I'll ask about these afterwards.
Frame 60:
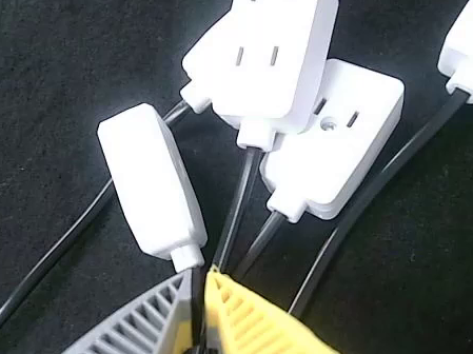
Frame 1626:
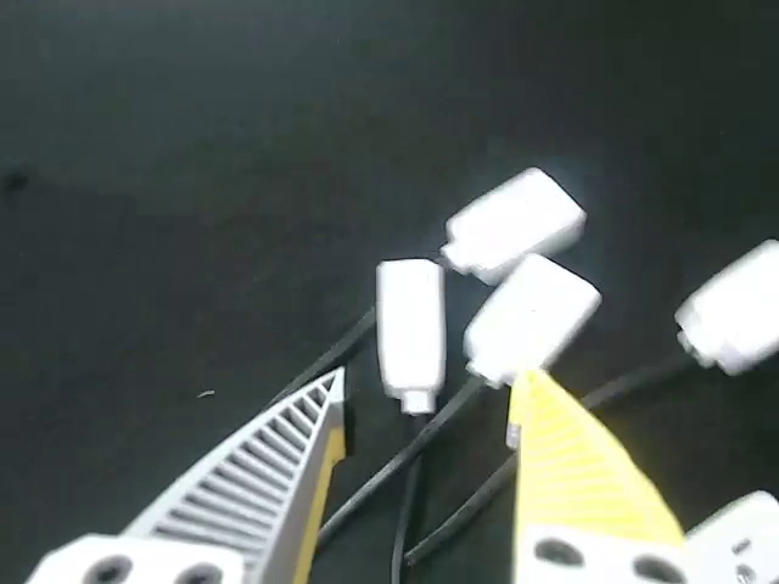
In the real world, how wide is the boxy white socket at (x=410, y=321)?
2.6cm.
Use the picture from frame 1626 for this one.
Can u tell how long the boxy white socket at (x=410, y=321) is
5.8cm.
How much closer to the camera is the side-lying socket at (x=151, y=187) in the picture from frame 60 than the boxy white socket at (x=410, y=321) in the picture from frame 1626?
4.7cm.
